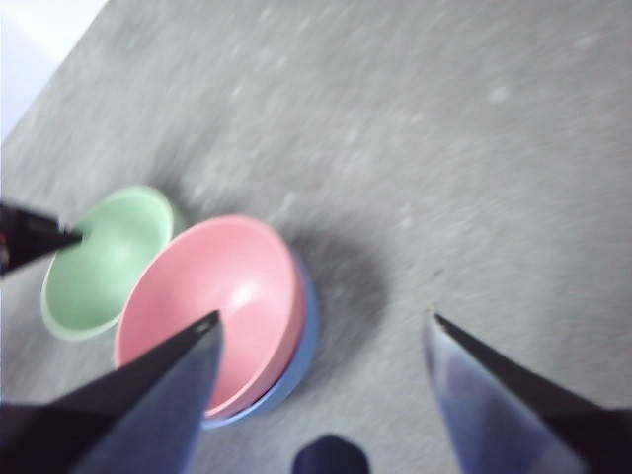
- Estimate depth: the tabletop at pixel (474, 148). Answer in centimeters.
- It's about 39.4 centimeters away.
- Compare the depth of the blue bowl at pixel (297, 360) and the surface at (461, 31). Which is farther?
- The surface at (461, 31) is the farther one.
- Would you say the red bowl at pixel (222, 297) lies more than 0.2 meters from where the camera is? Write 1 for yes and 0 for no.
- 1
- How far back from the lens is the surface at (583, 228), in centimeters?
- About 32.9 centimeters from the camera.
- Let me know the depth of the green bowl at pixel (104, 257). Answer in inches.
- Roughly 18.6 inches from the viewpoint.
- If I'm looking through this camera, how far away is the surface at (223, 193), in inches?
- Maybe 19.4 inches.
